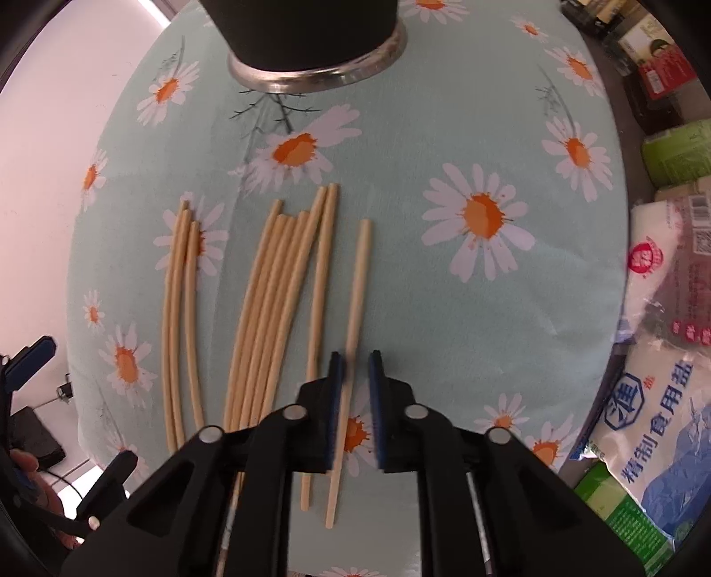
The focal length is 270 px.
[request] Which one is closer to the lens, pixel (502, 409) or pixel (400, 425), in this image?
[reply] Pixel (400, 425) is closest.
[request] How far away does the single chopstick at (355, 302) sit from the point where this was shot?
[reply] The camera is 127 mm from the single chopstick at (355, 302).
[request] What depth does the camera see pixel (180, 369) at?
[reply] Roughly 134 mm from the viewpoint.
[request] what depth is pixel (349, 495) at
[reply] 135 mm.
